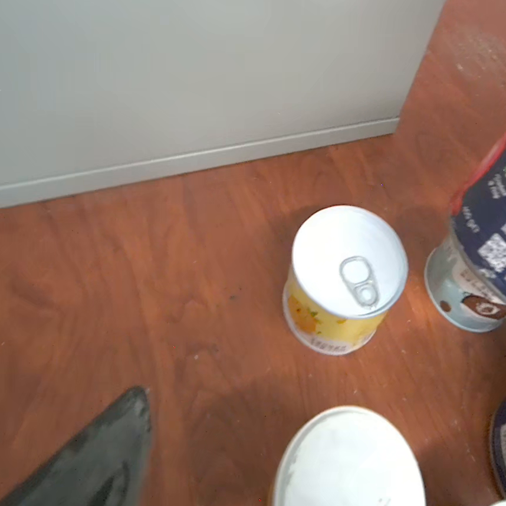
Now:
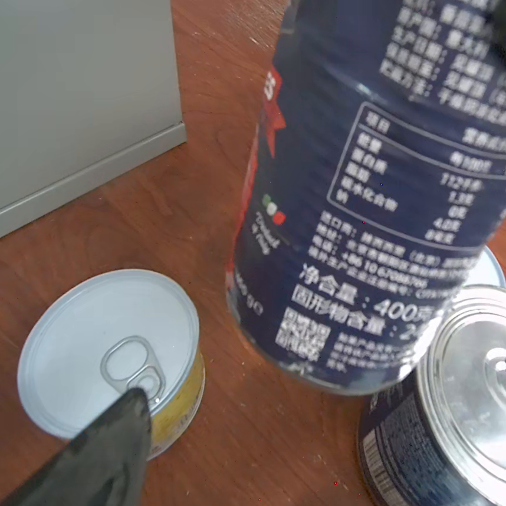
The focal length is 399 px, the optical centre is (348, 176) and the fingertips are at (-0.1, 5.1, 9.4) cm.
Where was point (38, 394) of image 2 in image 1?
[296, 267]
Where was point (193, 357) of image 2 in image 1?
[400, 289]
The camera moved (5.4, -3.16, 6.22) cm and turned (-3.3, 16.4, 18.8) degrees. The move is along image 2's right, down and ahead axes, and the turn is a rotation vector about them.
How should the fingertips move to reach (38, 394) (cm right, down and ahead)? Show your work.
Same point in image 1: (296, 267)
Lens distortion: small
Without the rotation = (296, 267) rotated by (3.3, -16.4, -18.8) degrees = (207, 281)
Disparity in x = 207 - 38 = 169 px
Pixels from centre = 207 - 348 = -141 px
Depth = (focal length × move right - pixels from centre × move ahead) / disparity = (399 × 5.4 - (-141) × 6.22) / 169 = (2154.6 - (-877.02)) / 169 = 3031.62 / 169 = 17.9 cm
Right of the camera ≈ -13.9 cm
Down from the camera ≈ 9.1 cm
From the fingertips = (right, down, depth) - fingertips = (-13.9, 9.1, 17.9) - (-0.1, 5.1, 9.4) = (-13.8, 4.0, 8.5) cm
Is that point where the fingertips would close? no
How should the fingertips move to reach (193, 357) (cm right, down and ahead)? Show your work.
Same point in image 1: (400, 289)
Lens distortion: small
Without the rotation = (400, 289) rotated by (3.3, -16.4, -18.8) degrees = (317, 260)
Disparity in x = 317 - 193 = 124 px
Pixels from centre = 317 - 348 = -31 px
Depth = (focal length × move right - pixels from centre × move ahead) / disparity = (399 × 5.4 - (-31) × 6.22) / 124 = (2154.6 - (-192.82)) / 124 = 2347.42 / 124 = 18.9 cm
Right of the camera ≈ -7.3 cm
Down from the camera ≈ 8.0 cm
From the fingertips = (right, down, depth) - fingertips = (-7.3, 8.0, 18.9) - (-0.1, 5.1, 9.4) = (-7.2, 2.9, 9.5) cm
Is that point where the fingertips would close? no
